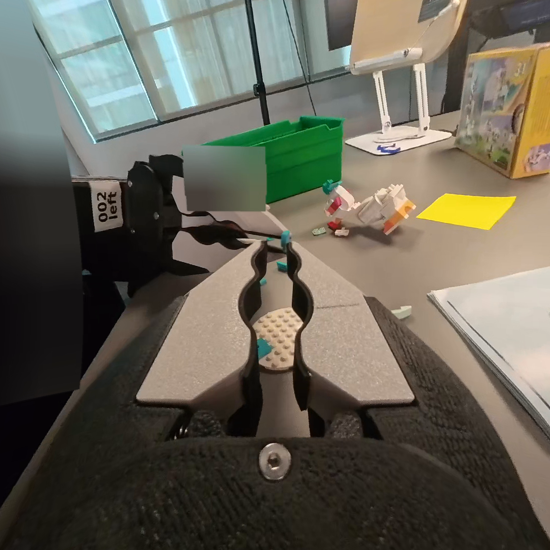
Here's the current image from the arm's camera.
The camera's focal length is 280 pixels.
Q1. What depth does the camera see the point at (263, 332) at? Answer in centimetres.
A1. 23.7 cm

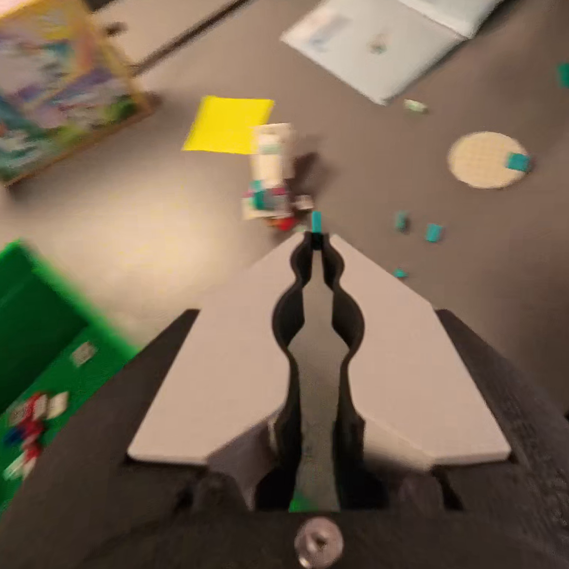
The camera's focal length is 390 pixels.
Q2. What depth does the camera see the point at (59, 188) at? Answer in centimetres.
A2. 46.5 cm

